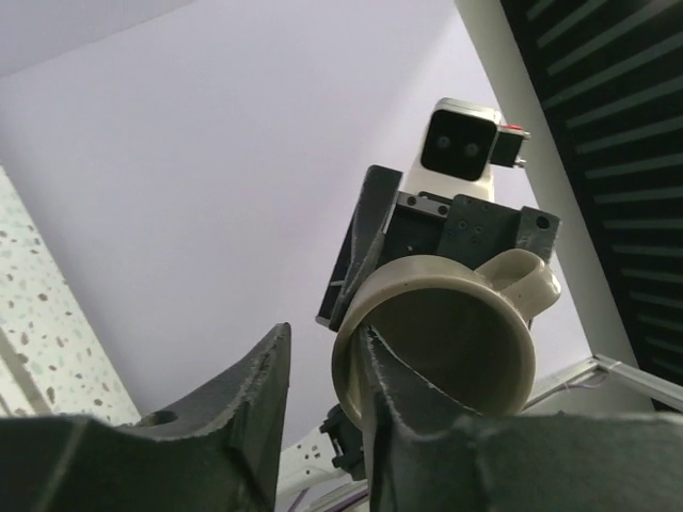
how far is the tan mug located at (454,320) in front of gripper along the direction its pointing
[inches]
0.7 in
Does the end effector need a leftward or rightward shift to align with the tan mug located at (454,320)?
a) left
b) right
b
